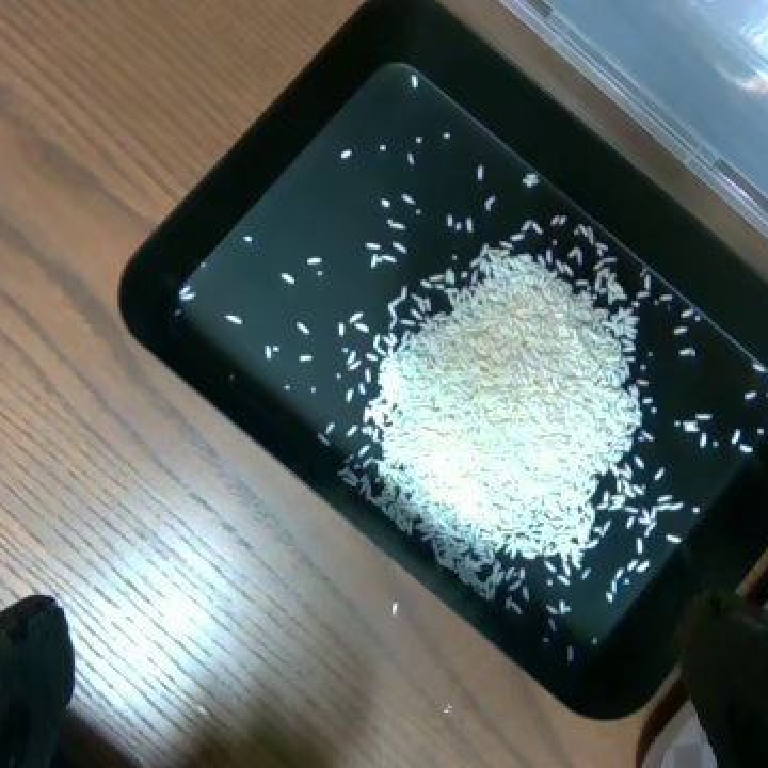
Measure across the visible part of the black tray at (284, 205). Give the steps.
Real span ~ 28.0 cm
Edges: (245, 135), (751, 565)
Span in pixels = sqrt((751 - 245)**2 + (565 - 135)**2) = 664 px
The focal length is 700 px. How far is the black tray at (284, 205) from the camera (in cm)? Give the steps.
Distance from the camera = focal length * real span / span in pixels = 700 * 28.0 / 664 = 29.5 cm
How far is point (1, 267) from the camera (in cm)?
31.0
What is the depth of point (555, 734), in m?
0.307
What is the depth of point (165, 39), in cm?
32.1
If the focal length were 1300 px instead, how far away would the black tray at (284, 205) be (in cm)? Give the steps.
Distance from the camera = focal length * real span / span in pixels = 1300 * 28.0 / 664 = 54.8 cm
